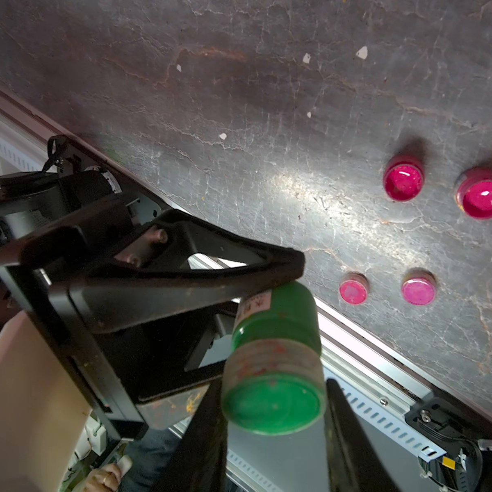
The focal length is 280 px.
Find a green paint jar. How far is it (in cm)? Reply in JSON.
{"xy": [273, 310], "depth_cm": 9.6}
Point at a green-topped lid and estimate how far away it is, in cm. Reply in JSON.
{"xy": [273, 402], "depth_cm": 8.2}
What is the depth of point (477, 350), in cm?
29.7
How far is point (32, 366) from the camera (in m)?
0.100
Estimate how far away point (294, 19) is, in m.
0.239
